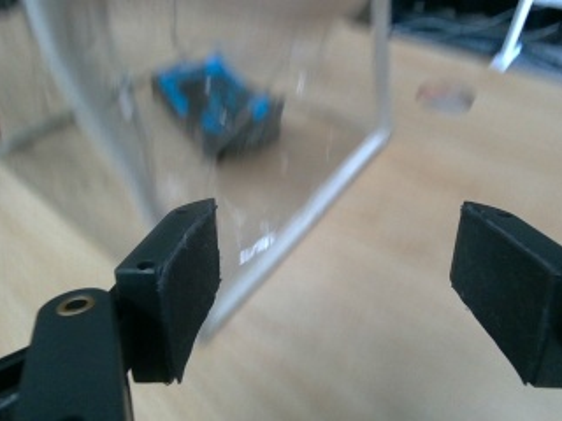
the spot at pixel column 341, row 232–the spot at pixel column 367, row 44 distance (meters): 0.265
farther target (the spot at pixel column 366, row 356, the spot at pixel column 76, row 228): spot at pixel column 76, row 228
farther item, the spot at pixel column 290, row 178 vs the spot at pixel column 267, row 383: spot at pixel column 290, row 178
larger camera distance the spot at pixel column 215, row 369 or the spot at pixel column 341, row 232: spot at pixel column 341, row 232
